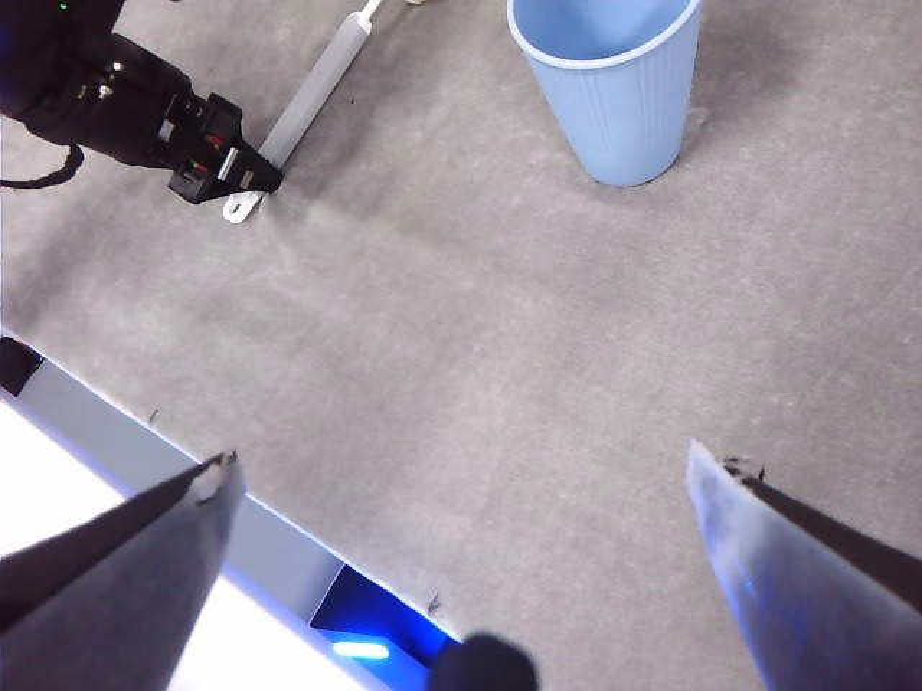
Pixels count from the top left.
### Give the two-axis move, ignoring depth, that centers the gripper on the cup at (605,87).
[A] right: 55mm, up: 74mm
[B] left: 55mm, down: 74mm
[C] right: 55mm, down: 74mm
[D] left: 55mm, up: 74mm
[A] right: 55mm, up: 74mm

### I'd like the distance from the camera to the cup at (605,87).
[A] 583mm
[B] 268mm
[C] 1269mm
[B] 268mm

